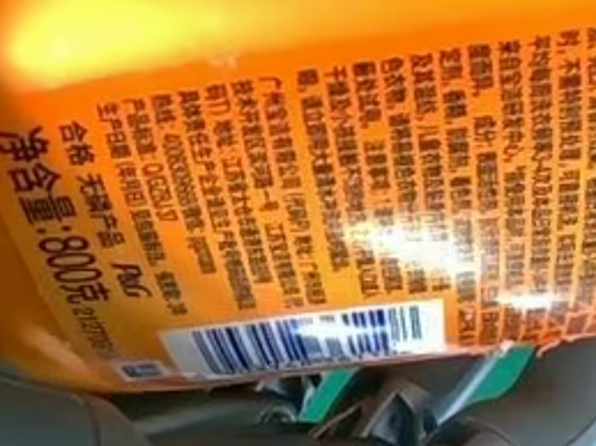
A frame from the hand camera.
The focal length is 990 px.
Q1. Estimate the distance from the camera to the spot at <574, 74>.
Options: 0.090 m | 0.043 m
A1. 0.090 m

Q2. How far off is the spot at <574, 74> from the spot at <479, 28>?
A2. 0.010 m.

Q3. Work out how far the spot at <231, 3> is from the spot at <139, 77>.
A3. 0.011 m.

